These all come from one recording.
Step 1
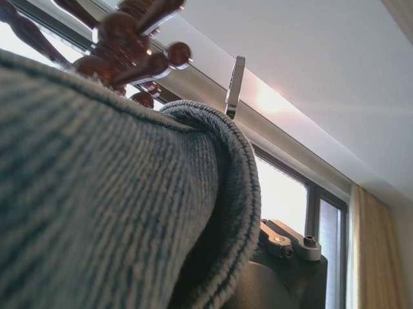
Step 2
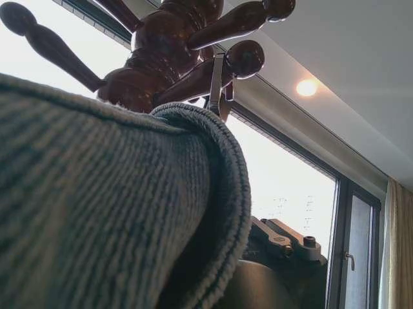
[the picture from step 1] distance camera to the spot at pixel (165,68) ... 29.9 centimeters
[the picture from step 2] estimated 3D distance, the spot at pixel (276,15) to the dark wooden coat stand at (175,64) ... 11.6 centimeters
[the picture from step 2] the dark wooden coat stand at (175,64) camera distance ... 28.6 centimeters
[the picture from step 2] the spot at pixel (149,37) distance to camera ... 27.8 centimeters
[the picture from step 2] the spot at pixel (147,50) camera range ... 27.8 centimeters
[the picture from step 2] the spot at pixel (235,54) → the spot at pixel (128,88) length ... 12.0 centimeters
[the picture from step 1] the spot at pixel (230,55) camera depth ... 124.1 centimeters
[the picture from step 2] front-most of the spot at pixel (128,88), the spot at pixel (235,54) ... The spot at pixel (235,54)
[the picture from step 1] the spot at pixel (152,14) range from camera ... 34.3 centimeters
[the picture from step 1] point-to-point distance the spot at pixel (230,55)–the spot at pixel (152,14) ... 96.9 centimeters
